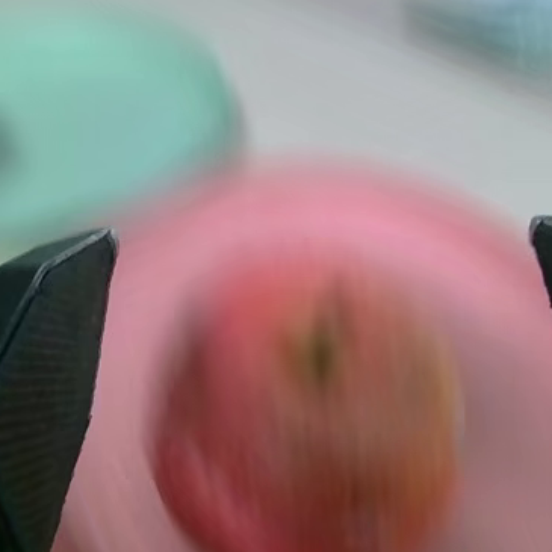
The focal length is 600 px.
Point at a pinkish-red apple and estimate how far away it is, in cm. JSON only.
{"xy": [306, 436], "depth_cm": 17.4}
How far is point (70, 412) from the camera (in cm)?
7.9
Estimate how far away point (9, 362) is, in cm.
6.3
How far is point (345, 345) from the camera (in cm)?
19.9
